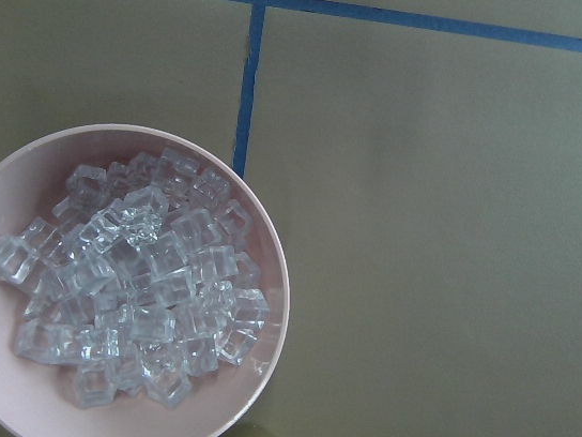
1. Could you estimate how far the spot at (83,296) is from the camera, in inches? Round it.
13 in
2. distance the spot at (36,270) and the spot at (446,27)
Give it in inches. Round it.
14 in
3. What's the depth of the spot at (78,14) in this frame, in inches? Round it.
14 in
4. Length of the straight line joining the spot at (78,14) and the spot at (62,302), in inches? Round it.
8 in
